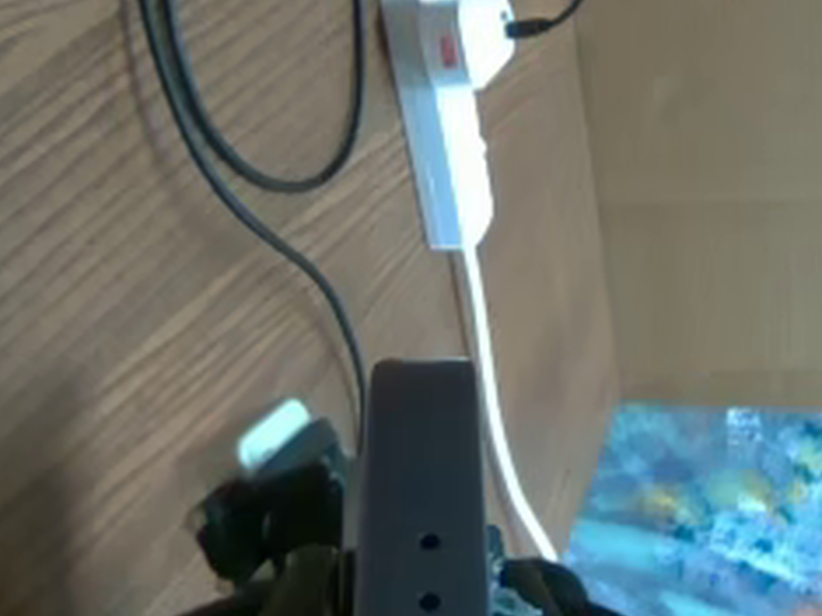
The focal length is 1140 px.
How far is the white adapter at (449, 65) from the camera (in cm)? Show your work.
True size: about 6.3 cm
Endpoints: (398, 76), (511, 54)
Size in the image = sqrt((511 - 398)^2 + (76 - 54)^2) = 115 px
Distance from the camera = focal length * true size / size in the image = 1140 * 6.3 / 115 = 62.5 cm
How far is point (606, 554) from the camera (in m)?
1.212
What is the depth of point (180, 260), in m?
0.435
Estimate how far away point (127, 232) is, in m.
0.405
